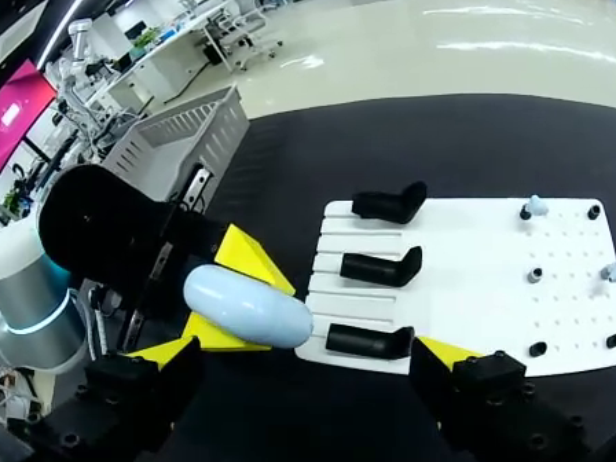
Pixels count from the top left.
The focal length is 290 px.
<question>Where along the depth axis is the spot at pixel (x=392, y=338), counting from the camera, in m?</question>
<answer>The photo places the spot at pixel (x=392, y=338) at a depth of 0.189m.</answer>
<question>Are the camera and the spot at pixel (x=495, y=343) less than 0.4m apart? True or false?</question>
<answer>True.</answer>
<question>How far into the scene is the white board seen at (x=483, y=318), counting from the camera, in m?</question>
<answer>The white board seen at (x=483, y=318) lies at roughly 0.185m from the camera.</answer>
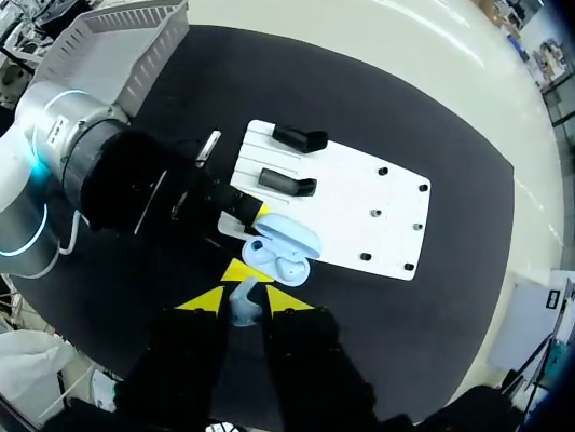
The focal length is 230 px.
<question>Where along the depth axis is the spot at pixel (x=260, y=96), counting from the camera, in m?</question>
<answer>The photo places the spot at pixel (x=260, y=96) at a depth of 0.299m.</answer>
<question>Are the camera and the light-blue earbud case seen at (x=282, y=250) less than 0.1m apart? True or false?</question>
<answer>False.</answer>
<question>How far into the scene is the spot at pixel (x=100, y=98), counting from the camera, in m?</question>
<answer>The spot at pixel (x=100, y=98) lies at roughly 0.275m from the camera.</answer>
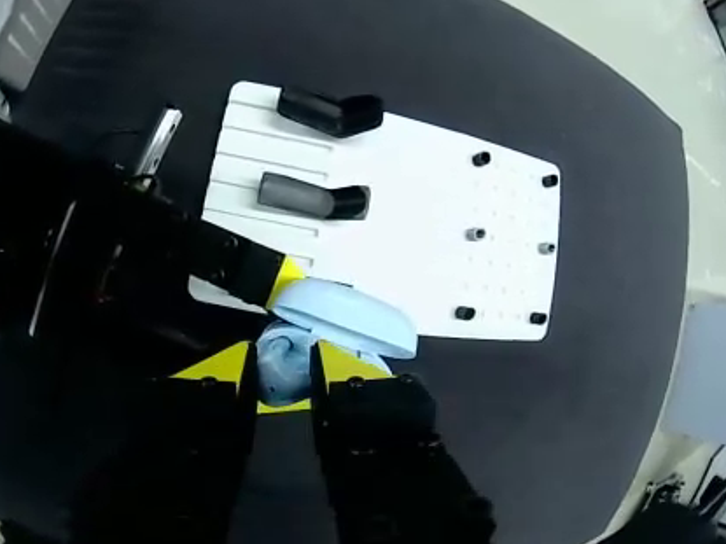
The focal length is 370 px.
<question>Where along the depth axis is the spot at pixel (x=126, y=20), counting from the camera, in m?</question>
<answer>The photo places the spot at pixel (x=126, y=20) at a depth of 0.203m.</answer>
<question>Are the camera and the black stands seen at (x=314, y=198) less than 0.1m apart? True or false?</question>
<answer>False.</answer>
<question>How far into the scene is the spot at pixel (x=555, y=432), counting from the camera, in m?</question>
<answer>The spot at pixel (x=555, y=432) lies at roughly 0.326m from the camera.</answer>
